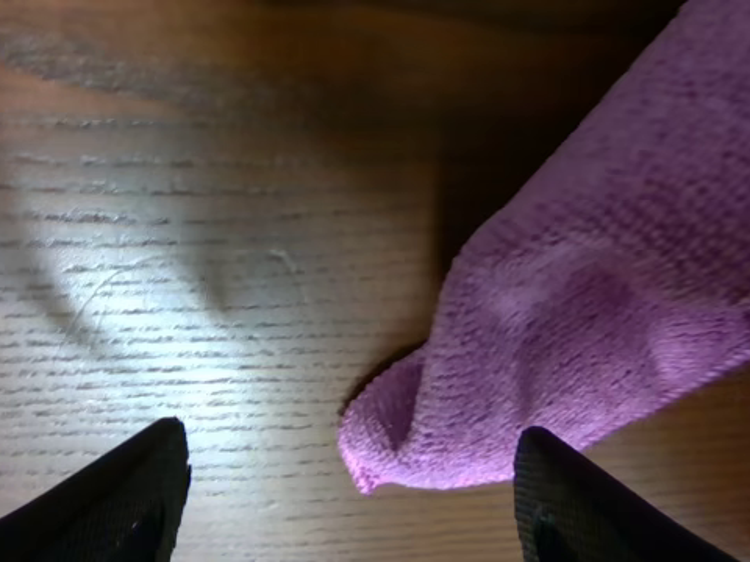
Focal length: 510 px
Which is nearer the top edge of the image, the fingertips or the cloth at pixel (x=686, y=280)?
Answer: the cloth at pixel (x=686, y=280)
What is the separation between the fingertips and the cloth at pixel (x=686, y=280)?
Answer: 6.3 cm
